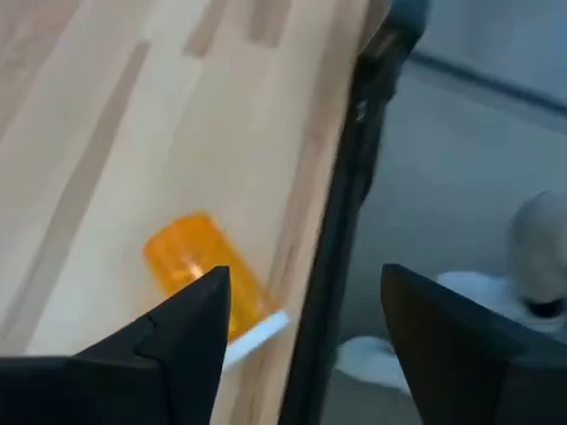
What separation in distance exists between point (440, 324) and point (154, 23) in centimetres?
26.4

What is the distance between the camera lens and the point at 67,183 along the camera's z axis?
207 mm

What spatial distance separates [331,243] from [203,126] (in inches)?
4.20

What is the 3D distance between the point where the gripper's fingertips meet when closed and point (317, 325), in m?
0.110

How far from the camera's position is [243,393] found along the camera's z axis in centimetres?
19.1

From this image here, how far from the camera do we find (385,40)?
23.5 cm

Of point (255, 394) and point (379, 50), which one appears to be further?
point (379, 50)

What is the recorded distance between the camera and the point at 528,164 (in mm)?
1152

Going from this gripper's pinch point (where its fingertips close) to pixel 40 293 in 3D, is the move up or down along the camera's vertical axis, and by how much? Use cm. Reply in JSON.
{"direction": "down", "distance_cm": 2.0}

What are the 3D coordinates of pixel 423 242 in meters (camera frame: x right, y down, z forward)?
(0.351, 0.076, 0.971)

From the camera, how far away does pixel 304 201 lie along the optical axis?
0.235 m

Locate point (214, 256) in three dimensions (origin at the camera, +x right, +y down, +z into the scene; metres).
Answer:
(-0.031, 0.020, 0.172)

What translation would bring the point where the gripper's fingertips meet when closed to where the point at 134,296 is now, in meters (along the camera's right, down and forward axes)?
(-0.084, 0.024, 0.085)

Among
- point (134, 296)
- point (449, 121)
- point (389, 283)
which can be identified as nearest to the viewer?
point (389, 283)

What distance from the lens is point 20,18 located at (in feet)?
0.774

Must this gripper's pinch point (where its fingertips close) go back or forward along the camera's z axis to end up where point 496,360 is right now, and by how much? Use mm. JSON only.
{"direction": "back", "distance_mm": 50}

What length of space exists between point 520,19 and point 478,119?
51.7 cm

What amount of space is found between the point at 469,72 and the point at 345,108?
45.82 inches

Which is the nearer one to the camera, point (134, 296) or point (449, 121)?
point (134, 296)

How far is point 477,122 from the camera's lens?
116.2 centimetres

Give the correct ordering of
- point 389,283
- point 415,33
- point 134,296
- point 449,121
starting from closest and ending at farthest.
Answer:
1. point 389,283
2. point 134,296
3. point 415,33
4. point 449,121

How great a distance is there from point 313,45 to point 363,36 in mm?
42

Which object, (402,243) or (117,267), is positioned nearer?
(117,267)

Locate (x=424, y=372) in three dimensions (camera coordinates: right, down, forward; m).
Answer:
(0.030, 0.035, 0.083)

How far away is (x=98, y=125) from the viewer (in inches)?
8.77

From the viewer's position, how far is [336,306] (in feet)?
0.711

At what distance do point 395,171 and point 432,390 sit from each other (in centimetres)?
99.8
